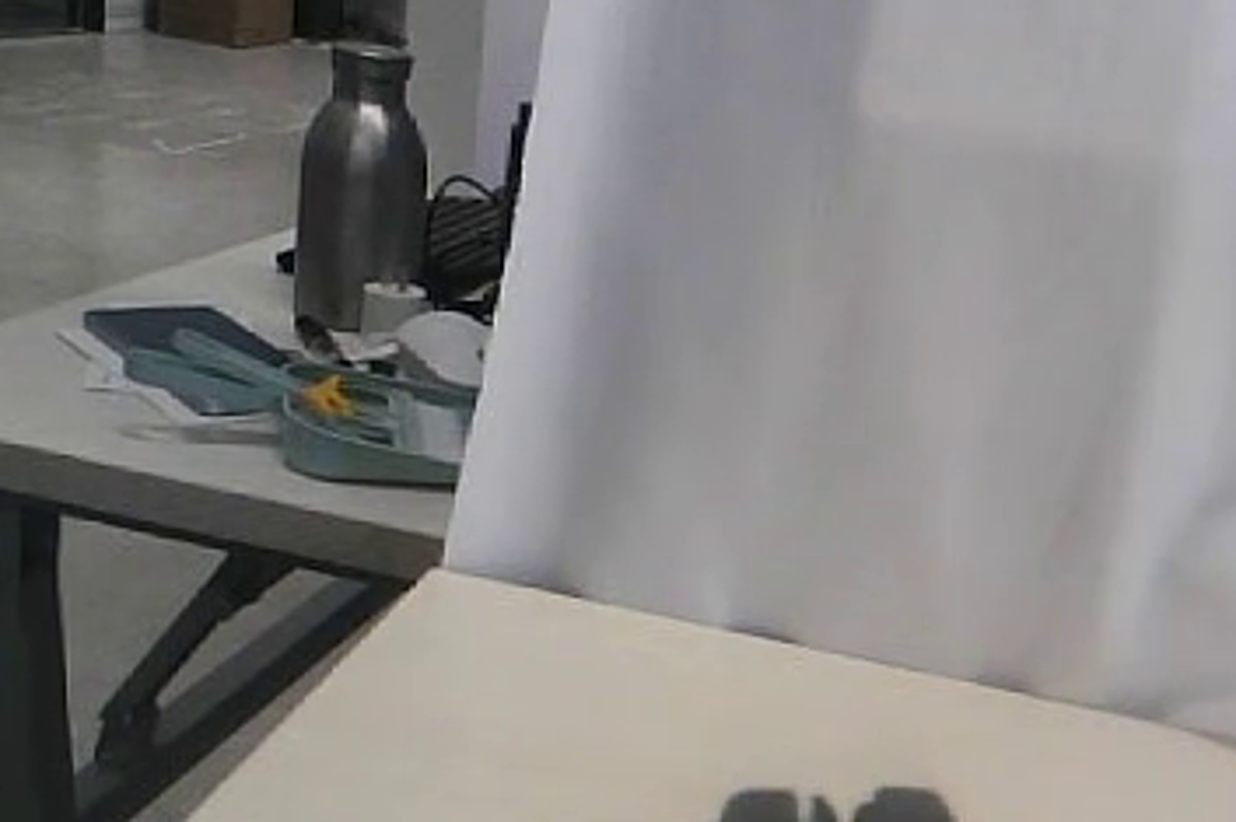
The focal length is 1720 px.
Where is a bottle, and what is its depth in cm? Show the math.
Position in the image: (365, 190)
Endpoints: (299, 191), (429, 199)
Apparent size = √((429 - 299)² + (199 - 191)²) = 130 px
True size ≈ 8.4 cm
Depth = focal length · true size / apparent size = 1720 · 8.4 / 130 = 111.1 cm
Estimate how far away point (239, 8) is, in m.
4.996
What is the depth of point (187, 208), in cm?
377.5
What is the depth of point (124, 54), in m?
5.218
